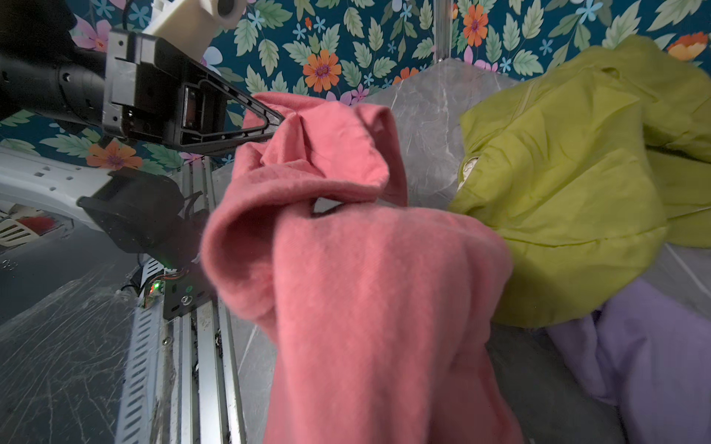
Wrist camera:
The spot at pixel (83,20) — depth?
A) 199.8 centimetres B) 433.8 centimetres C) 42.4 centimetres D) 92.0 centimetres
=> C
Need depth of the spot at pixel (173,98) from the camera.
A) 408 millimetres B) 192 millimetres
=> B
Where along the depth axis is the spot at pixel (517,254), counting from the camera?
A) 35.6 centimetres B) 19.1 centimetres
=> B
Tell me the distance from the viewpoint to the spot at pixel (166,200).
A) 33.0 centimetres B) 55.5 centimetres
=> A
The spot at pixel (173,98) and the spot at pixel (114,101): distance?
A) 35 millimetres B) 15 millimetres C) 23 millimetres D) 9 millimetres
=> A
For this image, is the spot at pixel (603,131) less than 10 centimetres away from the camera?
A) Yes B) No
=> B
